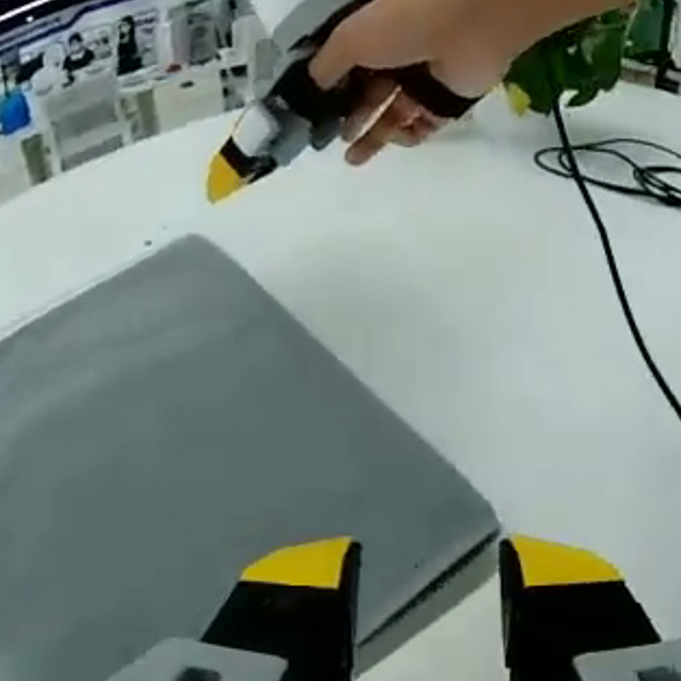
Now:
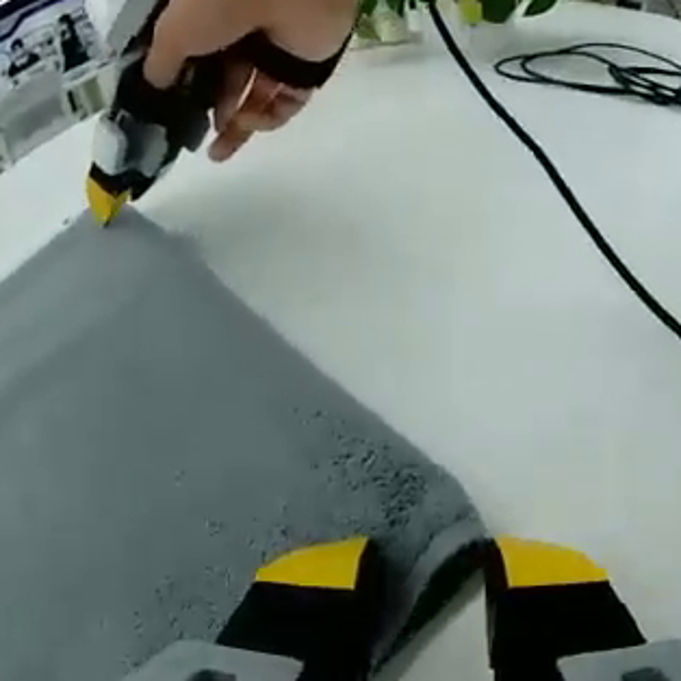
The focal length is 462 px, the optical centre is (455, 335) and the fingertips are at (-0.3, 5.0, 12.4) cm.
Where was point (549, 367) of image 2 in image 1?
[564, 425]
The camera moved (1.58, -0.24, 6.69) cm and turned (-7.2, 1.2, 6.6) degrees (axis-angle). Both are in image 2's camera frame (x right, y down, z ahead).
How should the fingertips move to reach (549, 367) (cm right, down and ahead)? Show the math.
Match in image 1: (564, 425)
Lens distortion: too large to triangulate
Estimated depth ≈ 17.4 cm
Right of the camera = (x - centre x) × depth / focal length = (549 - 455) × 17.4 / 462 = 3.5 cm
Down from the camera = (y - centre y) × depth / focal length = (367 - 335) × 17.4 / 462 = 1.2 cm
Offset = (right, down, depth) - fingertips = (3.5, 1.2, 17.4) - (-0.3, 5.0, 12.4) = (3.8, -3.8, 5.0) cm
Would the fingertips close on that exact spot? no
